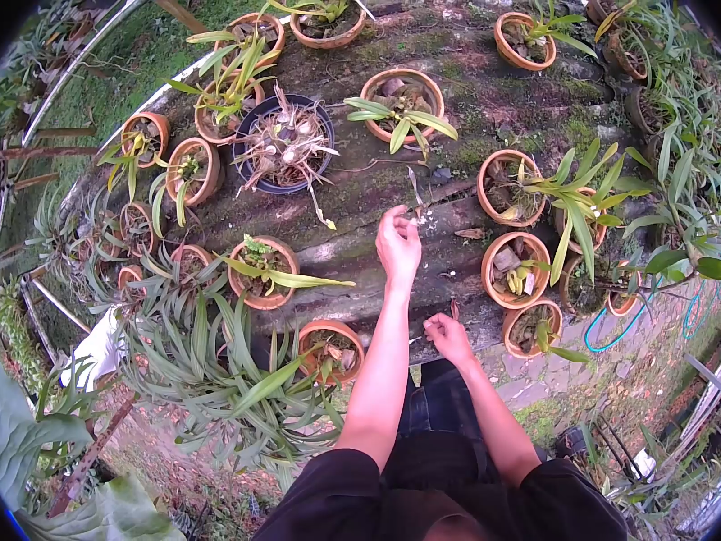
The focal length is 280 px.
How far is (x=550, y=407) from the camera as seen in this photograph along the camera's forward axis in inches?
52.25

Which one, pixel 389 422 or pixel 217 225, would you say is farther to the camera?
pixel 217 225

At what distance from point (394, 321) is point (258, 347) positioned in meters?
0.33

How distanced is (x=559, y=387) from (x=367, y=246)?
160.2 centimetres

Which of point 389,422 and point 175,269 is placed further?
point 175,269

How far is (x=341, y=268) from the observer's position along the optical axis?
0.62 m

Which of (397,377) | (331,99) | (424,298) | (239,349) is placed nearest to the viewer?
(397,377)

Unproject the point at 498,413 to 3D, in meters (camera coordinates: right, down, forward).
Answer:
(0.247, 0.255, 0.403)

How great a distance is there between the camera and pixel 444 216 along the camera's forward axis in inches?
22.21

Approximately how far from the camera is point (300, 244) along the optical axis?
597 millimetres

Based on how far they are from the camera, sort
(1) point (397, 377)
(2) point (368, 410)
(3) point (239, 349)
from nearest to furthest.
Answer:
(2) point (368, 410), (1) point (397, 377), (3) point (239, 349)

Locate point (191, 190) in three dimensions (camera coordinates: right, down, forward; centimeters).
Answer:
(-36.7, -17.5, 50.3)

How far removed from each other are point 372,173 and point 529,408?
167.3 centimetres

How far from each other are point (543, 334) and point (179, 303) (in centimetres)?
75.4

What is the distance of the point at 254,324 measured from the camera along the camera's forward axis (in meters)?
0.66

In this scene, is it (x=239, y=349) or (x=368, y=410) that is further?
(x=239, y=349)

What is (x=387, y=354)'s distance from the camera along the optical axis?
0.41 m

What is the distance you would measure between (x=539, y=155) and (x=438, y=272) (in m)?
0.38

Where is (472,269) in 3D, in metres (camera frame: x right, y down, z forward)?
(0.250, -0.003, 0.588)

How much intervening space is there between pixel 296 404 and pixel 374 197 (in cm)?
44.1

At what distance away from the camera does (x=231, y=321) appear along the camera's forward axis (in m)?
0.47

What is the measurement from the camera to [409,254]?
457 millimetres

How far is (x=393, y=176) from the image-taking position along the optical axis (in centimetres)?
54.5
